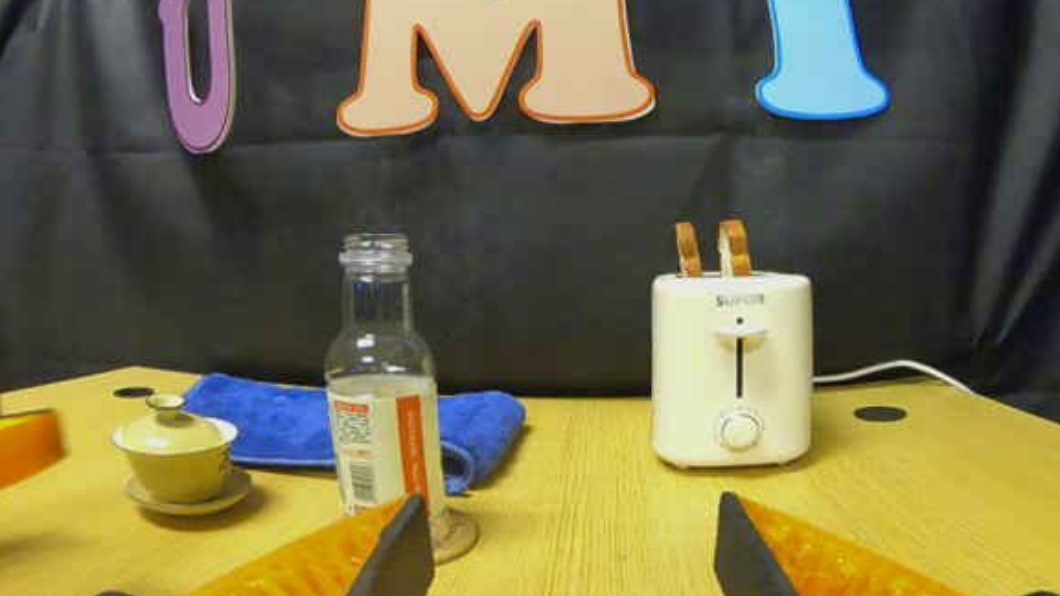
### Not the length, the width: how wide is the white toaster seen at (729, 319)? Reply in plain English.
Around 11.7 centimeters, I'd say.

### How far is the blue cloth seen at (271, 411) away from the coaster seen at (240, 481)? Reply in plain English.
I'd say 14.6 centimeters.

